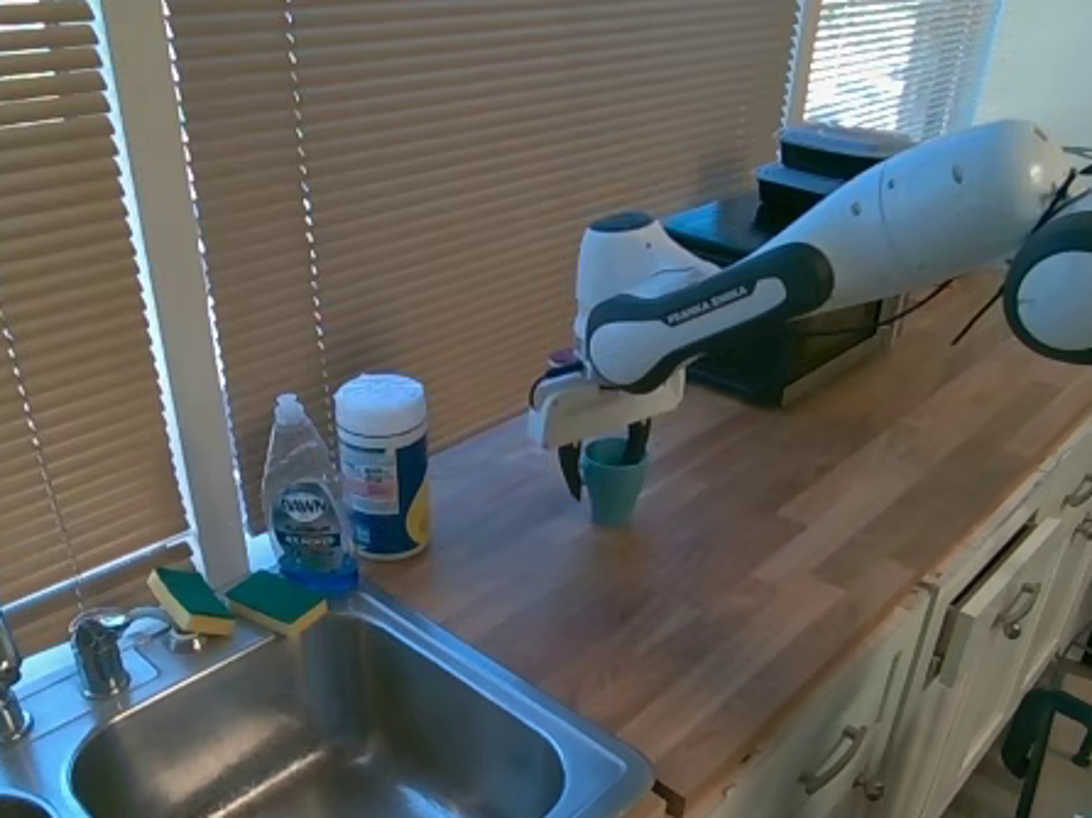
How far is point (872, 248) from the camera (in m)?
0.79
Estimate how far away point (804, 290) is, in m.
0.81
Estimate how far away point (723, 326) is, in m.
0.87
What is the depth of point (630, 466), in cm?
123.4
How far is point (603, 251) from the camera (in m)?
1.01
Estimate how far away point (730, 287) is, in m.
0.85
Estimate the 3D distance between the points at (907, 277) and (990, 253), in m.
0.06
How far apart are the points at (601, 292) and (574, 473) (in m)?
0.24
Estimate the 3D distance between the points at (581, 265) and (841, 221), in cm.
29.8
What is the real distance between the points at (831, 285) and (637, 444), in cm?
41.7
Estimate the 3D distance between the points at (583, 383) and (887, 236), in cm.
38.9
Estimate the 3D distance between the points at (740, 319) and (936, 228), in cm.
16.7
